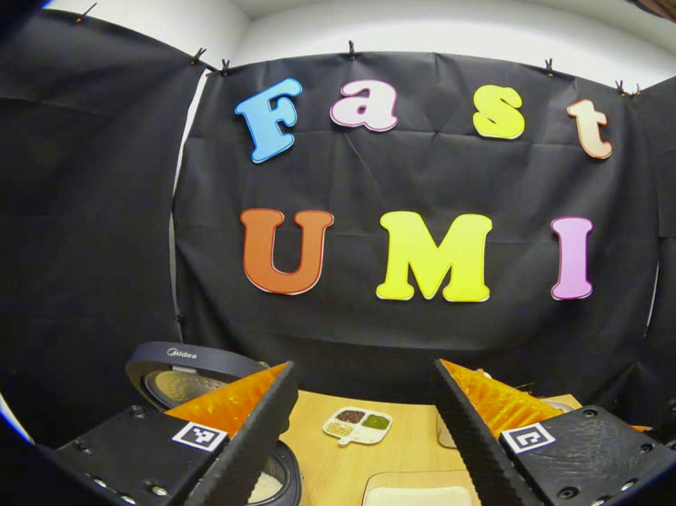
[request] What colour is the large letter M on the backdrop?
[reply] The letter M is yellow.
[request] From where this photo was taken, how far away is the raised lid at pixel (182,370)?
[reply] Approx. 27.2 cm.
[request] Please compare pixel (448,265) and pixel (196,287) and say which is nearer to the camera.
[reply] Pixel (448,265).
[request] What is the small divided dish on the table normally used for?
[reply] Holding different foods separately
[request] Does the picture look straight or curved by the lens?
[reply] The picture looks curved, as if taken with a wide-angle lens.
[request] Pixel (378,334) vs the small divided dish at pixel (358,424), which is nearer the lens?
[reply] The small divided dish at pixel (358,424).
[request] Find out if pixel (299,76) is farther than 50 cm from the camera
Yes or no?
[reply] Yes.
